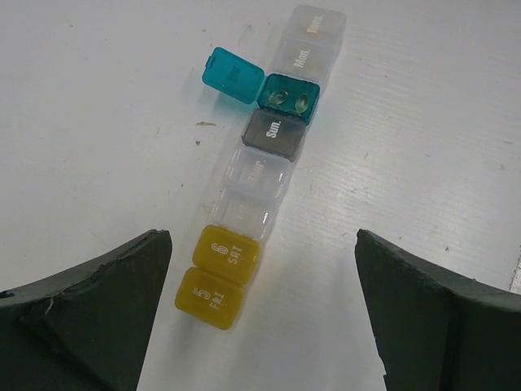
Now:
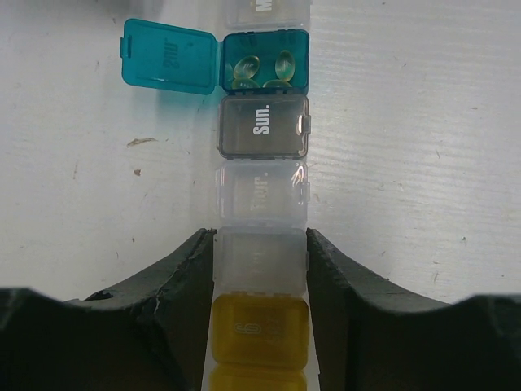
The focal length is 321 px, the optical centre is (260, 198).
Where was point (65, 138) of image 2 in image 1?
[157, 110]
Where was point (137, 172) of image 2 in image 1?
[198, 143]
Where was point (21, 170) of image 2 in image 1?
[122, 123]
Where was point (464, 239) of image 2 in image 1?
[400, 237]
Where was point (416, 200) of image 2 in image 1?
[374, 205]
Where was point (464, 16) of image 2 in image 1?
[435, 96]
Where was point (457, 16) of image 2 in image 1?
[430, 95]
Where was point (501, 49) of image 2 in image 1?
[454, 122]
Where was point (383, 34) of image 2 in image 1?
[380, 94]
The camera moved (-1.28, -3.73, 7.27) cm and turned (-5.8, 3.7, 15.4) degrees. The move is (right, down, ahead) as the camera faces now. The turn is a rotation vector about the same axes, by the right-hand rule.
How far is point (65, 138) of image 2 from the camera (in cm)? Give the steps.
Same point in image 1: (157, 110)
Lens distortion: small
With the camera's turn undone = (157, 110) rotated by (5.8, -3.7, -15.4) degrees = (105, 107)
Disparity in x = 105 - 65 = 40 px
Pixels from centre = 105 - 260 = -155 px
Depth = (focal length · move right - pixels from centre · move ahead) / disparity = (321 · (-1.28) - (-155) · 7.27) / 40 = (-410.88 - (-1126.85)) / 40 = 715.97 / 40 = 17.9 cm
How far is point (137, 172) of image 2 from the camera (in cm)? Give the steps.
Same point in image 1: (198, 143)
Lens distortion: small
With the camera's turn undone = (198, 143) rotated by (5.8, -3.7, -15.4) degrees = (158, 130)
Disparity in y = 130 - 172 = -42 px
Pixels from centre = 130 - 198 = -68 px
Depth = (focal length · move down - pixels from centre · move ahead) / disparity = (321 · (-3.73) - (-68) · 7.27) / (-42) = (-1197.33 - (-494.36)) / (-42) = -702.97 / (-42) = 16.7 cm
